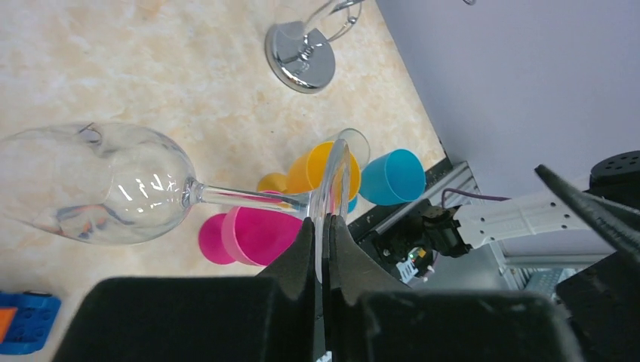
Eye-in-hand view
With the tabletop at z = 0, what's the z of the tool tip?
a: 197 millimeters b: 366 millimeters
b

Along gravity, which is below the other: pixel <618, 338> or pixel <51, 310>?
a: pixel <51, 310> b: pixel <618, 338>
a

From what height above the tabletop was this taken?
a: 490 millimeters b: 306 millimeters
a

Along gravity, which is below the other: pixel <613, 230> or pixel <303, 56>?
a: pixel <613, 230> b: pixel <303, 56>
b

